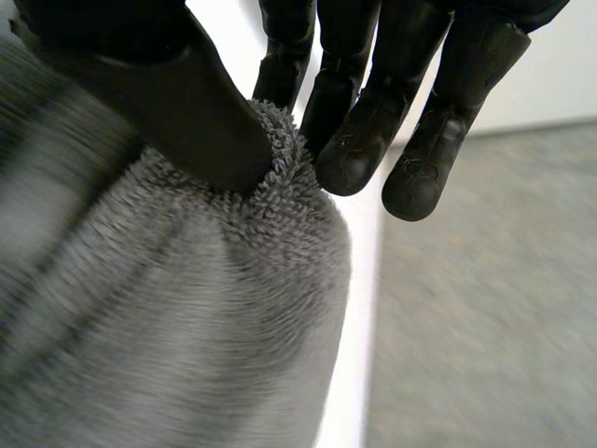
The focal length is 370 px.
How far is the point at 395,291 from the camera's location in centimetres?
68.2

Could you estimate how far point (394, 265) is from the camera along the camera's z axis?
0.71 metres

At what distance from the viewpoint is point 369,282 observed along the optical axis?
2.206 feet

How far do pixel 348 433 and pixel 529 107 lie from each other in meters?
0.67

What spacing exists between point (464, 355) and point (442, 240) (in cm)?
21.3

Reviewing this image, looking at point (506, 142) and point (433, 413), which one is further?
point (506, 142)

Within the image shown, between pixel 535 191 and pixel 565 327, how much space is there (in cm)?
25.5

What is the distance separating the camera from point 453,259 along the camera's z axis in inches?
26.50

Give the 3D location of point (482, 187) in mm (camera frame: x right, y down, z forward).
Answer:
(373, -67, 728)

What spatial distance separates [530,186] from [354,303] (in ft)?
1.37

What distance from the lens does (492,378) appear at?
1.814 ft

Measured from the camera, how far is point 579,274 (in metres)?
0.58

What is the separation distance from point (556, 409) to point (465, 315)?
16.9cm

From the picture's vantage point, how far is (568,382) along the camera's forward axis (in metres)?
0.52

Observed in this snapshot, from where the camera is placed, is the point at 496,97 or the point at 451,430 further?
the point at 496,97

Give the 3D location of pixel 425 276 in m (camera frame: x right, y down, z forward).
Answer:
(0.240, 0.103, 0.676)

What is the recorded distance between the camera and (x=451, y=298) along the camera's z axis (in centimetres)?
63.8

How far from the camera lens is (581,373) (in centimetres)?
51.6

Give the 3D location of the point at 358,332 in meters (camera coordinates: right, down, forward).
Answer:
(0.102, 0.179, 0.588)

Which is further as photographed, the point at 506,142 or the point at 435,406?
the point at 506,142

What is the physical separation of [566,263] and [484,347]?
196mm
